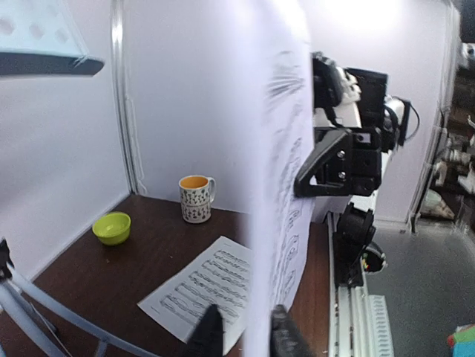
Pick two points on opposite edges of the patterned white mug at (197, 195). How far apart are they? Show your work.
Actual span ~ 14.0 cm
Edges: (197, 175), (197, 223)
Span in the image = 223 - 175 = 48 px
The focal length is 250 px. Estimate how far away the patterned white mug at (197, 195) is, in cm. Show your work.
Depth = focal length * actual span / span in the image = 250 * 14.0 / 48 = 72.9 cm
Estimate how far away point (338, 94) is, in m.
0.21
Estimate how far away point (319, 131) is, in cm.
23.4
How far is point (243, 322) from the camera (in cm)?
43.4
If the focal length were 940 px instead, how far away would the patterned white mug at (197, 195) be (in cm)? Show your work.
Depth = focal length * actual span / span in the image = 940 * 14.0 / 48 = 274.2 cm
